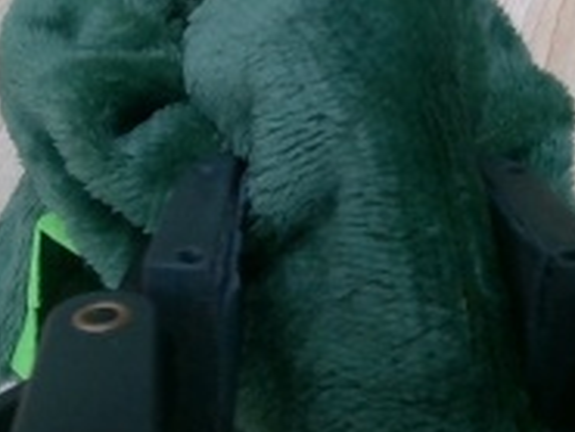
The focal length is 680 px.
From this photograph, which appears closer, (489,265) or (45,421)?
(45,421)

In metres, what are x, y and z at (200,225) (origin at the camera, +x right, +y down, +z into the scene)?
(-0.011, 0.001, 0.083)

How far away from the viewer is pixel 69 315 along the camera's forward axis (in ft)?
0.23

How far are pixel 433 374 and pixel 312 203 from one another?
0.084ft

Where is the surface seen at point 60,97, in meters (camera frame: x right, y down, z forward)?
(-0.037, -0.019, 0.109)

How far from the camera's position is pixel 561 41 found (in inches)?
7.43

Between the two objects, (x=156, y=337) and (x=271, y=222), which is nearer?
(x=156, y=337)

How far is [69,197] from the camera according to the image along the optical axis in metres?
0.12

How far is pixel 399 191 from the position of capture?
3.34 inches

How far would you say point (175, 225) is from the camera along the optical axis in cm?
8.3

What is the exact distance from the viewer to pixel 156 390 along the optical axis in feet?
0.20

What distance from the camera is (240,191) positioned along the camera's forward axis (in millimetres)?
95

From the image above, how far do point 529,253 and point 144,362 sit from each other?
0.05 metres

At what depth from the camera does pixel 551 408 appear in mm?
81

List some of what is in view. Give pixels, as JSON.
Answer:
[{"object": "green plush cloth", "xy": [352, 107]}]
